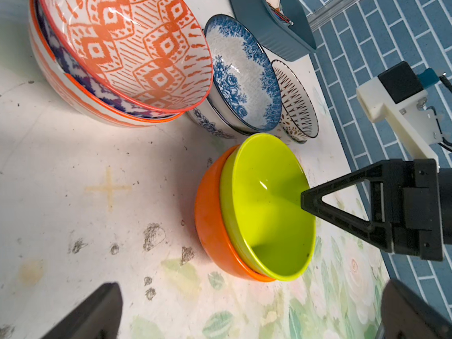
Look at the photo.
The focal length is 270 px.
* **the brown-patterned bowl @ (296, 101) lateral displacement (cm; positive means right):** 7.0
